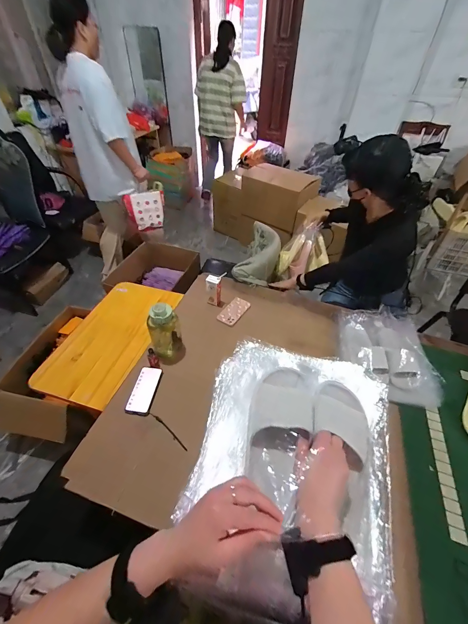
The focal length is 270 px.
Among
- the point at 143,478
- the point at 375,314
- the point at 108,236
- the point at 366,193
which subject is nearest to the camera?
the point at 143,478

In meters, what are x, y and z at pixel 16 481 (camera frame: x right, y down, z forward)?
(-1.059, 0.825, 1.305)

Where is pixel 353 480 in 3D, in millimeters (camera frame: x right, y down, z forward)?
(210, 296, 471)

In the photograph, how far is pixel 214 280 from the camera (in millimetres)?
1137

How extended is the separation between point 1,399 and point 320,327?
5.348 ft

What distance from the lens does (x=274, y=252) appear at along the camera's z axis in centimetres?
138.9

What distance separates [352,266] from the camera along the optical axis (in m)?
1.253

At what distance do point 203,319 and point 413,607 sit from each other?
1.084 metres

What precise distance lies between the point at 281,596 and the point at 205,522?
20.6cm

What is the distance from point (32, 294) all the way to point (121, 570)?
2.024 meters

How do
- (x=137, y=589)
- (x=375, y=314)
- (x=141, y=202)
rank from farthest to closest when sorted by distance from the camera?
(x=141, y=202) > (x=375, y=314) > (x=137, y=589)

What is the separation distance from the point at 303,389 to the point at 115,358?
736mm

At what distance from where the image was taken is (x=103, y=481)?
70.8 centimetres

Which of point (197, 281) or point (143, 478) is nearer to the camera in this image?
point (143, 478)

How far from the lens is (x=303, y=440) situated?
45.2cm

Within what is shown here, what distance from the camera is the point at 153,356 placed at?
937 mm

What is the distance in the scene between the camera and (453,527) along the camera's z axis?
2.247 ft

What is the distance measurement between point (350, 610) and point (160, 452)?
572 millimetres

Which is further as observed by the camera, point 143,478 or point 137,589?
point 143,478

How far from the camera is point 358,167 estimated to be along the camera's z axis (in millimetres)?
994

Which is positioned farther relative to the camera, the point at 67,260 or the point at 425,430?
the point at 67,260

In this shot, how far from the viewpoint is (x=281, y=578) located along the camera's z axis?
15.92 inches

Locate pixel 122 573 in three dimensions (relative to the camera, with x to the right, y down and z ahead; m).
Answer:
(-0.136, 0.320, 0.328)
